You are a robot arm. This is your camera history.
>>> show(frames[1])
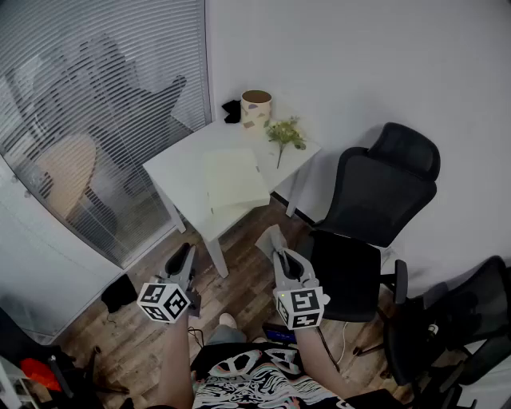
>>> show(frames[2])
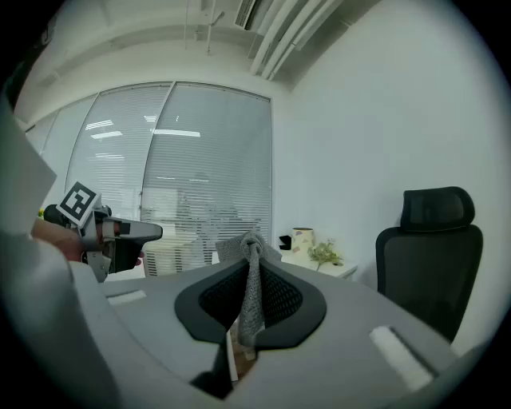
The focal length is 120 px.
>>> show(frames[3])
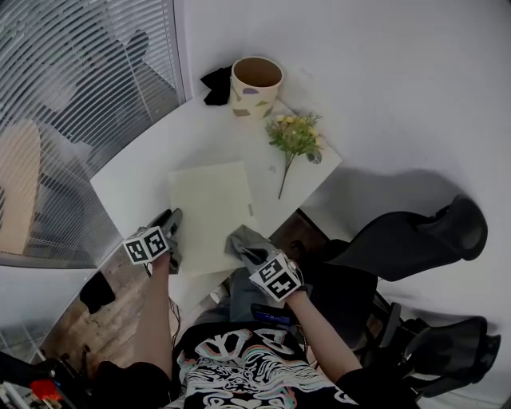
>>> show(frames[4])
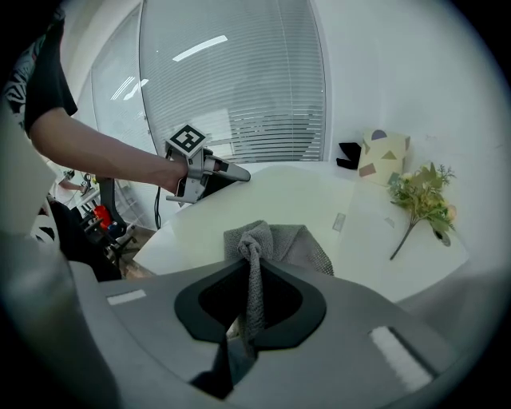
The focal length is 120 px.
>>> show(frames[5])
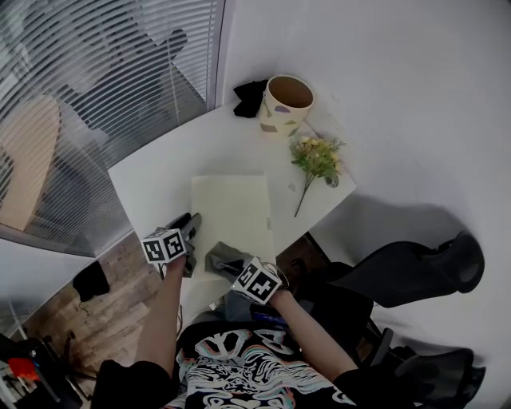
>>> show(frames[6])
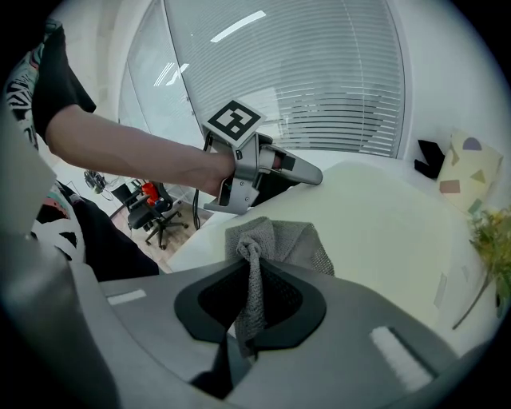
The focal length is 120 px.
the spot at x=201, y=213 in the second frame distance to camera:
89 cm.
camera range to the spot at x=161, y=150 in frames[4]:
71 cm.
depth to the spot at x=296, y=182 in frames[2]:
113 cm.
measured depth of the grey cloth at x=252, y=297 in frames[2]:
8 cm.
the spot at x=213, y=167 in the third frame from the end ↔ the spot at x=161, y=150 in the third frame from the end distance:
82 cm.
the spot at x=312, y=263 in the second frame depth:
67 cm.
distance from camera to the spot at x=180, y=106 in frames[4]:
53 cm.
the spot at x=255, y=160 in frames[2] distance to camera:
106 cm.
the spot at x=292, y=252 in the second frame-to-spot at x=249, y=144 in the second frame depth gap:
18 cm.
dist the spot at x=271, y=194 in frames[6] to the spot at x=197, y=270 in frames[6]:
16 cm.
